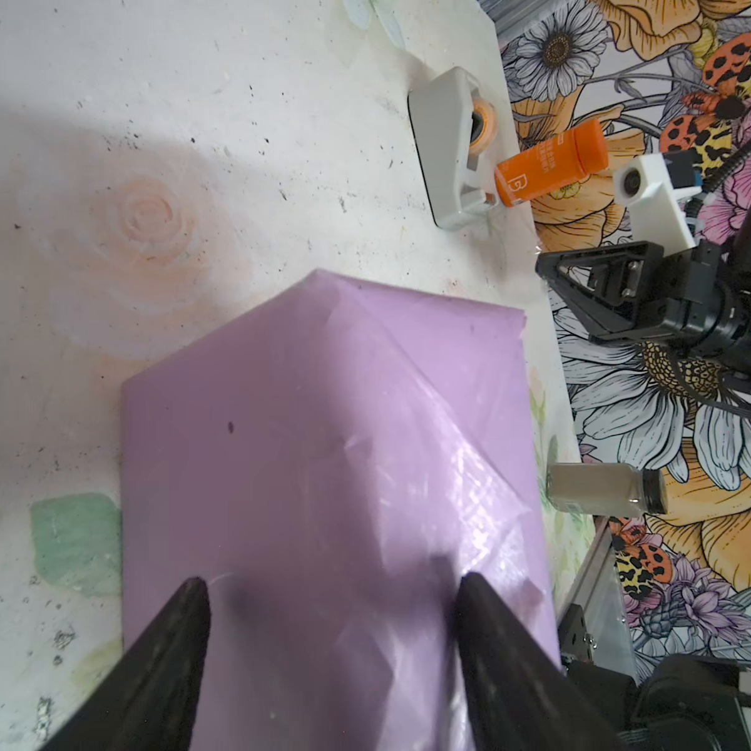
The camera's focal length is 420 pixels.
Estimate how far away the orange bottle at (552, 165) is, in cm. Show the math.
True span ≈ 5.3 cm
Opposite edges: (542, 142), (562, 187)
Apparent span = sqrt((562 - 542)^2 + (187 - 142)^2) = 49 px
Distance from the camera = focal length * true span / apparent span = 420 * 5.3 / 49 = 45.4 cm
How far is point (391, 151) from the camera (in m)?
0.350
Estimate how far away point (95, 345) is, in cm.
16.7
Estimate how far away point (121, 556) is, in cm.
16.2
